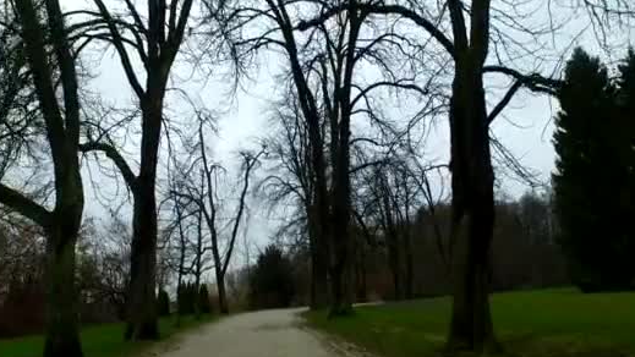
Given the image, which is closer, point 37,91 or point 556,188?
point 37,91

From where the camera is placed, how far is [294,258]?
238 ft

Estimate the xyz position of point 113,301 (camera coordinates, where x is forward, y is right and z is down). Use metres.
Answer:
(70.25, -19.32, 11.64)

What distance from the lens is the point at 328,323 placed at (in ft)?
89.8

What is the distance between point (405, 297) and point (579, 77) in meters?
51.8

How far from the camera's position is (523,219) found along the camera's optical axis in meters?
72.8

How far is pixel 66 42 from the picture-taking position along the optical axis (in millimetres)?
13769

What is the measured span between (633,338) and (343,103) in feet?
57.0

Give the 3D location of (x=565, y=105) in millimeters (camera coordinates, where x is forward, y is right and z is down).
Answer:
(14528, 4936, -1447)

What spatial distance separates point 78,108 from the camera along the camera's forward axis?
45.3 feet

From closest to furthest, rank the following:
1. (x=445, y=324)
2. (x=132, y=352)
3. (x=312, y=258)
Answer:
(x=132, y=352) → (x=445, y=324) → (x=312, y=258)

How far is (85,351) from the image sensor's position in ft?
61.4

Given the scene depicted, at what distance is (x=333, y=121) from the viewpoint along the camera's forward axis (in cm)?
2961

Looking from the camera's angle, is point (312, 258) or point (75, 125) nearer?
point (75, 125)

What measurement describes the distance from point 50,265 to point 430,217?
49122 millimetres

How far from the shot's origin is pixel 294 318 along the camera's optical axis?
39408 mm

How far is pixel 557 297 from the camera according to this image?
110 ft

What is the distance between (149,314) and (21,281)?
2959 cm

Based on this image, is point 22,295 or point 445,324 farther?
point 22,295

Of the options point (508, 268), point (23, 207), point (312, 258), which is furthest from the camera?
point (508, 268)

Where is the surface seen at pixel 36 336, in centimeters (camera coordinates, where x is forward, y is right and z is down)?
(3664, -1384, 780)

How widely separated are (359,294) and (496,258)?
1397 cm

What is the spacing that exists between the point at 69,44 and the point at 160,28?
674 cm
